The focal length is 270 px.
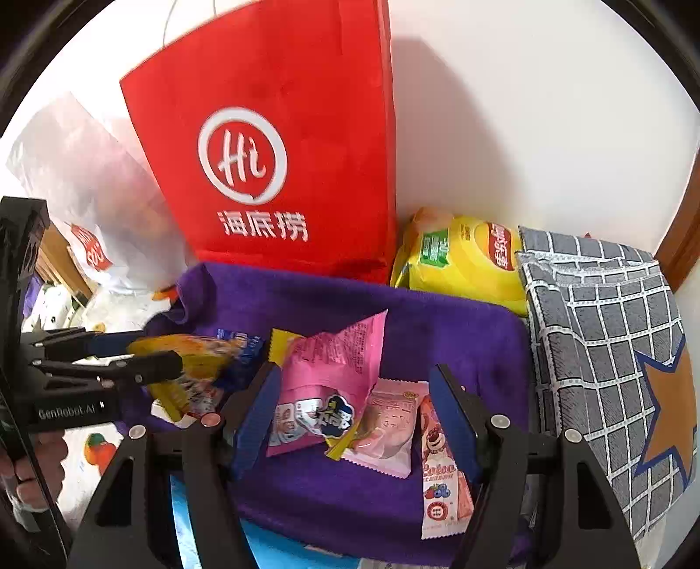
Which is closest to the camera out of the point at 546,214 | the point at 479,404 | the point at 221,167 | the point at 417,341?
the point at 479,404

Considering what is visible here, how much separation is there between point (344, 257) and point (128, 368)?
0.18 meters

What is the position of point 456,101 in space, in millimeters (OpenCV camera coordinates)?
(97, -188, 195)

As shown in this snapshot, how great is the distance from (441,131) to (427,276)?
5.90 inches

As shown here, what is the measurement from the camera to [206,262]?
27.1 centimetres

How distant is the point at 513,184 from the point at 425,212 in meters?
0.11

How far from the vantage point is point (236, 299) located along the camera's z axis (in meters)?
0.27

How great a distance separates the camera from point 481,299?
22.8 centimetres

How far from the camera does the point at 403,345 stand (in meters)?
0.23

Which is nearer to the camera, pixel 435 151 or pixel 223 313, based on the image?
pixel 435 151

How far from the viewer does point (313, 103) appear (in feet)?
0.42

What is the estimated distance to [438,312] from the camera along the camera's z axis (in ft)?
0.74

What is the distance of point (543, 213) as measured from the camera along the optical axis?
0.851ft

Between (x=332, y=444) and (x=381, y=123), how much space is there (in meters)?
0.20

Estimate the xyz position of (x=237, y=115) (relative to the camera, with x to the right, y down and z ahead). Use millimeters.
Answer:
(-80, -125, 141)

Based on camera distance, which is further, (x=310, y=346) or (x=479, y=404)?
(x=310, y=346)

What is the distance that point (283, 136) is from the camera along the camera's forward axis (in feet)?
0.50

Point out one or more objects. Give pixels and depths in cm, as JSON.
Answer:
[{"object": "snack packets", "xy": [332, 385], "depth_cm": 15.3}, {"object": "purple cloth", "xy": [437, 333], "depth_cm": 22.7}, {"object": "red bag", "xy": [279, 166], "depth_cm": 17.2}]
